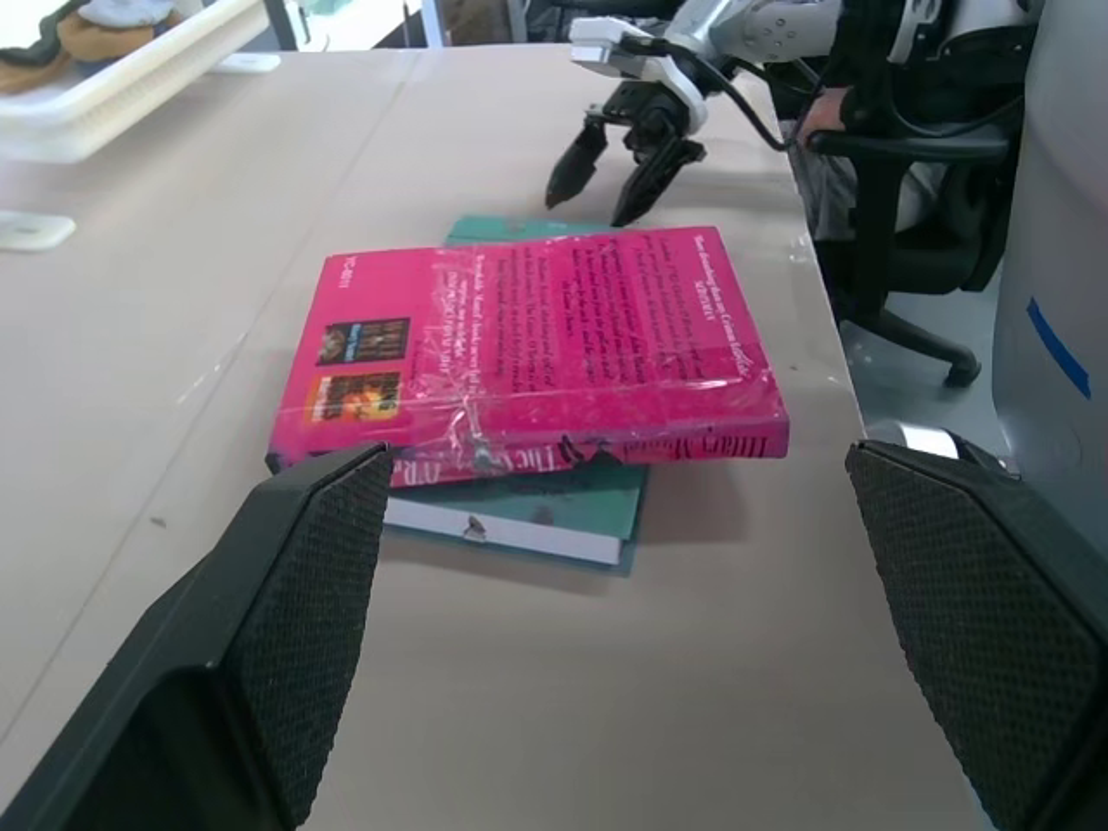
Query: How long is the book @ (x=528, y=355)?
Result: 215 mm
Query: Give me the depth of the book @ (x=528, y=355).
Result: 312 mm
